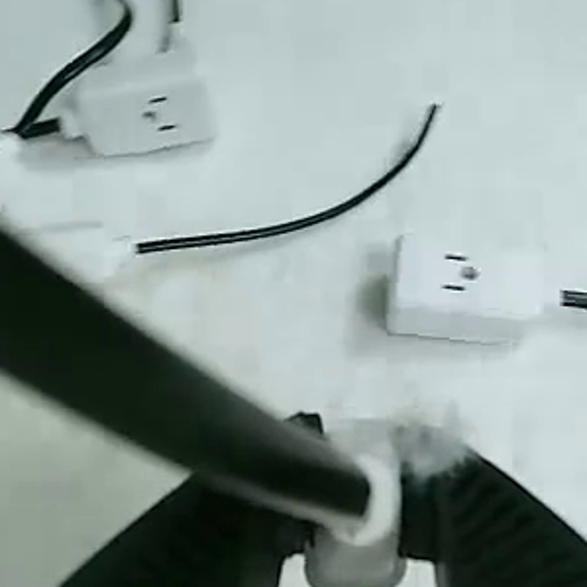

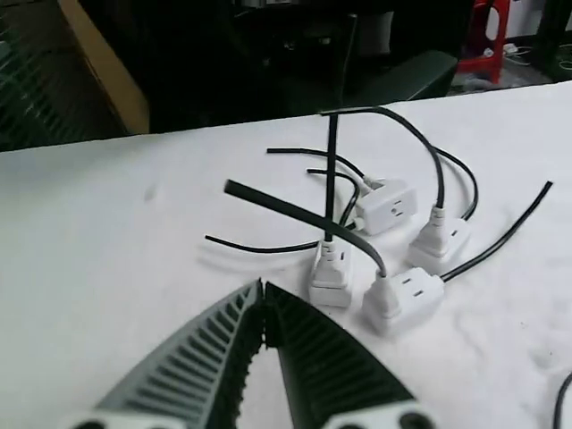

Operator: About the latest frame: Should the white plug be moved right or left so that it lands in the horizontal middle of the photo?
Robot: Left.
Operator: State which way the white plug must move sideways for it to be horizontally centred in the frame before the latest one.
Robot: Left.
